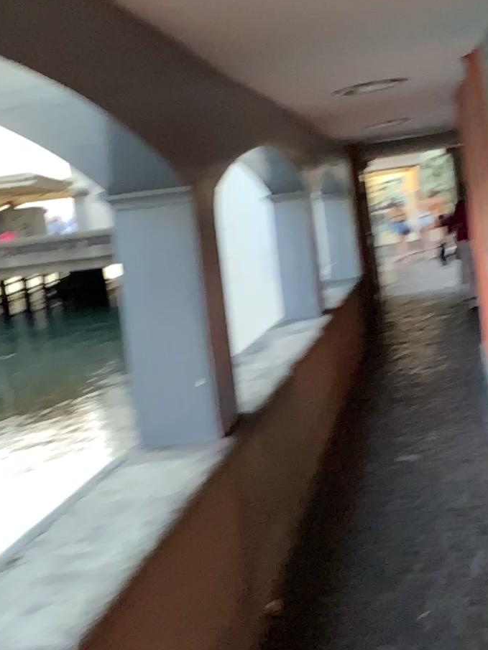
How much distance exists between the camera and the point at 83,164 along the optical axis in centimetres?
331

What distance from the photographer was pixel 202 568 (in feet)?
11.0

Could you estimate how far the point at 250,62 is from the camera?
4.40m

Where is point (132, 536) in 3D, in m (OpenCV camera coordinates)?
(-0.28, 0.53, 2.87)

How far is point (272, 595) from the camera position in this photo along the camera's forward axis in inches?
164

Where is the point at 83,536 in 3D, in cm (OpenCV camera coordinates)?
(-40, 53, 286)

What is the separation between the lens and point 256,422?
4.76m

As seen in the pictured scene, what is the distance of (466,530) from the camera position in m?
4.60

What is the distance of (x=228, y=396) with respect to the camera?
4.44 meters

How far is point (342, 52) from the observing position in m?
4.44

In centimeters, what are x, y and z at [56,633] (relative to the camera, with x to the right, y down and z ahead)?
(-37, 61, 224)

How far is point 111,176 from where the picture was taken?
3402mm
